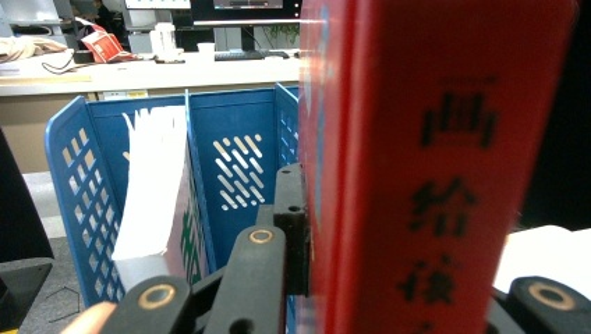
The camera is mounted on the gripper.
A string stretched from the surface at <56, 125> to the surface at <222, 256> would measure 23 cm.
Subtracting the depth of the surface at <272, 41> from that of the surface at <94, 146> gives -335 cm.
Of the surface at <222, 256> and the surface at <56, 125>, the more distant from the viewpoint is the surface at <222, 256>.
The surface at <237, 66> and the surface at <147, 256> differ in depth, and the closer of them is the surface at <147, 256>.
